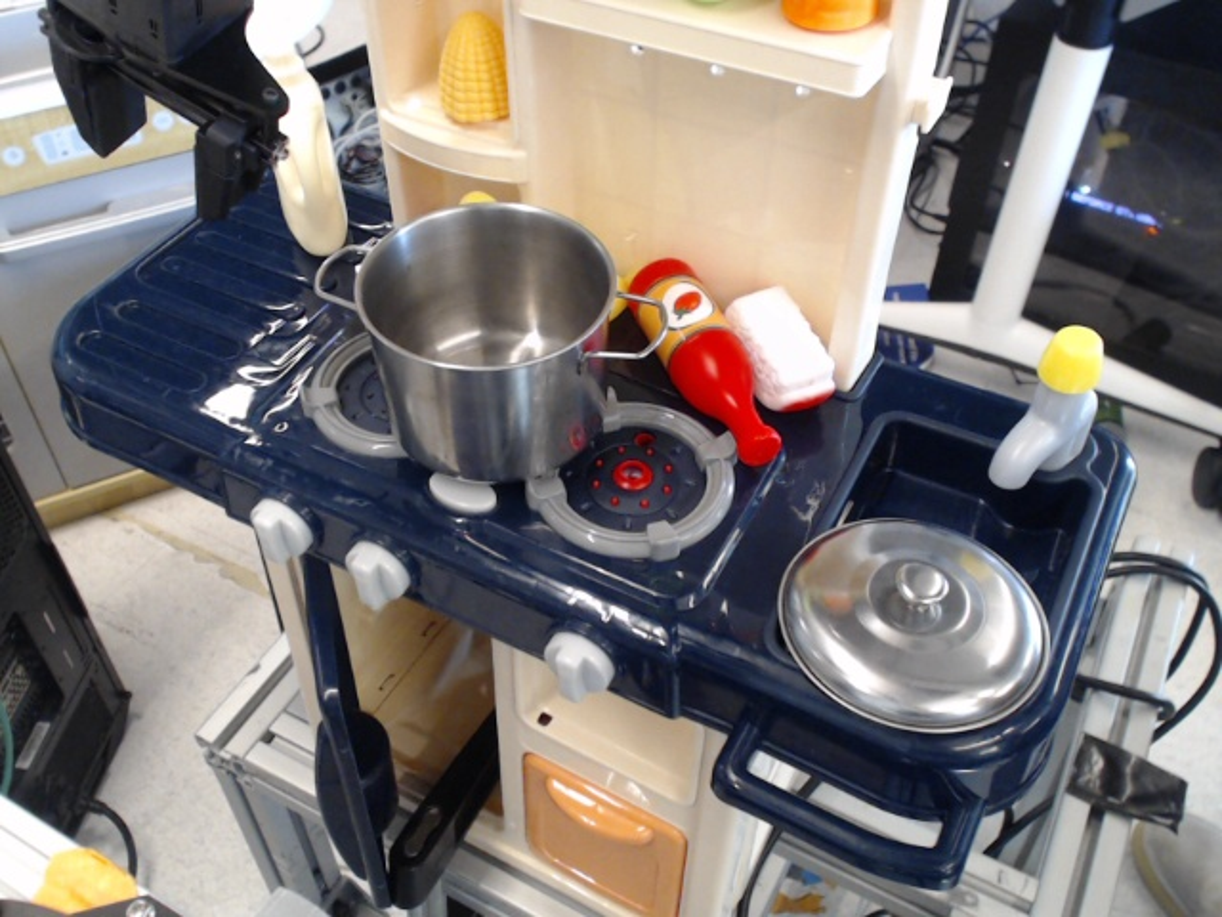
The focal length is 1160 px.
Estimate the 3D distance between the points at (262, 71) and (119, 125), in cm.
8.7
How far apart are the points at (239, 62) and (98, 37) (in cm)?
5.8
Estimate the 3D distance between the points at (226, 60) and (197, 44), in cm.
1.0
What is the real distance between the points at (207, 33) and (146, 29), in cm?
2.3
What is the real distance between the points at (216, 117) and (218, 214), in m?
0.044
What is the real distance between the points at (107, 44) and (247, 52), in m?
0.054
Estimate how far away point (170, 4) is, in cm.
36.8
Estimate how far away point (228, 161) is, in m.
0.405
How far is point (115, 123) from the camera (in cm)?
44.5
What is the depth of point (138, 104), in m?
0.451
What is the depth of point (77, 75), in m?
0.410
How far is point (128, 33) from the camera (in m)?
0.383
